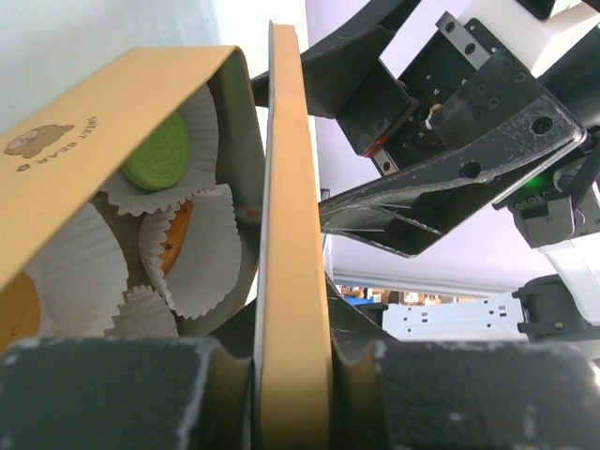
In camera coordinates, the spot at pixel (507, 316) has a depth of 47 centimetres.
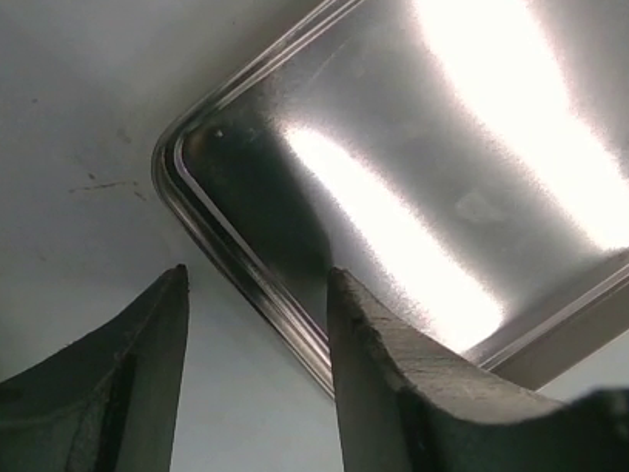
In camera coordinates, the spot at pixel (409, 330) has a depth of 10 centimetres.
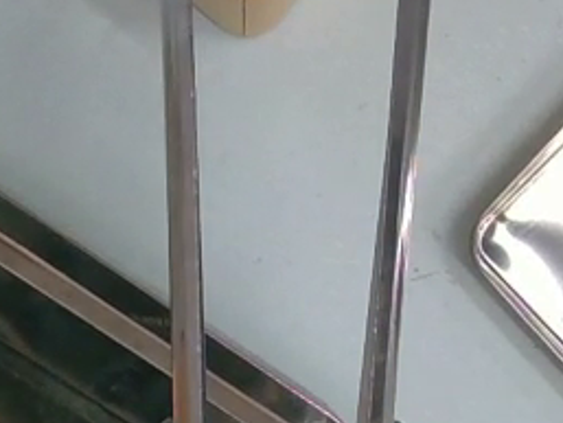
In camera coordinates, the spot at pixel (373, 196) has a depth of 26 centimetres.
